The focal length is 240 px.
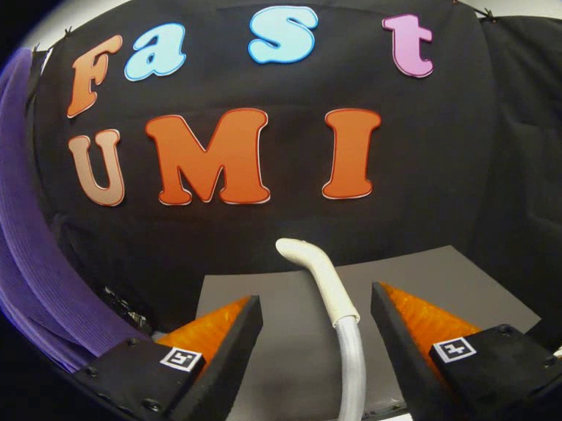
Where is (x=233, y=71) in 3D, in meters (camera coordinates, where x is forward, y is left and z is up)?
(0.560, 0.149, 0.439)

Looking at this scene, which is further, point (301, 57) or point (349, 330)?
point (301, 57)

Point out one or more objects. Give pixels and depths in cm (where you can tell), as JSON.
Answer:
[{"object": "purple garment", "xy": [20, 235]}, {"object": "clear ribbed hose", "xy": [352, 382]}, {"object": "grey board", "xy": [428, 279], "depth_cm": 36.0}]

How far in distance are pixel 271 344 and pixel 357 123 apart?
25.99 inches

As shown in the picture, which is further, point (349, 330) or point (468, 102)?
point (468, 102)

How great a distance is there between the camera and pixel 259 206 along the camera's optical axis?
2.392ft

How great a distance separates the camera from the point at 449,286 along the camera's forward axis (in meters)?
0.33

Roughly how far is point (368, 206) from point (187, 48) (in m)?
0.82

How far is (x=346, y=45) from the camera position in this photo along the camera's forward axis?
534 mm

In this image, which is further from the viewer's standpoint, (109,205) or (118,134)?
(109,205)

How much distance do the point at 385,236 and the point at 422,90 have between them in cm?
60.5

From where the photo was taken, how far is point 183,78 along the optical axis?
1.831 feet

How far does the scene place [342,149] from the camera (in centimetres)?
66.8

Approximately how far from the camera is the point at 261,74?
0.57m

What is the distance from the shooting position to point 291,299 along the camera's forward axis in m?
0.35

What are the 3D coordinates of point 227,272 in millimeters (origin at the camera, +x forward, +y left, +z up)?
(822, 195, -251)

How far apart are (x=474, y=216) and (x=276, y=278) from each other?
0.93 m

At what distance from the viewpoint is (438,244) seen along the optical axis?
0.84 metres
